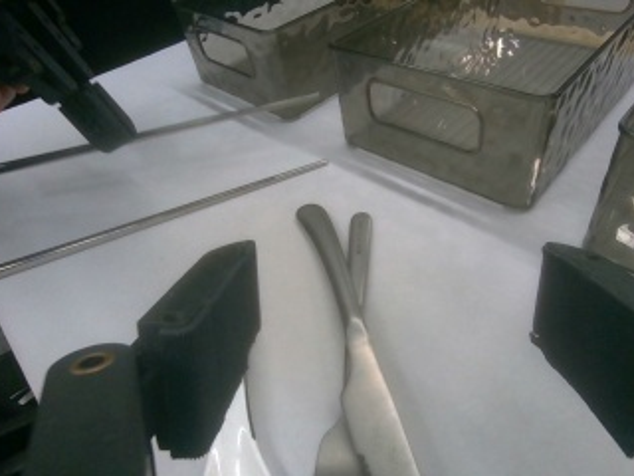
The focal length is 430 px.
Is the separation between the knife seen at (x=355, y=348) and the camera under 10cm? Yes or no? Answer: no
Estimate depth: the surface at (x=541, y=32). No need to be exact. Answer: 41cm
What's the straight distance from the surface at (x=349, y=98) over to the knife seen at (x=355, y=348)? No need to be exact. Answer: 18cm
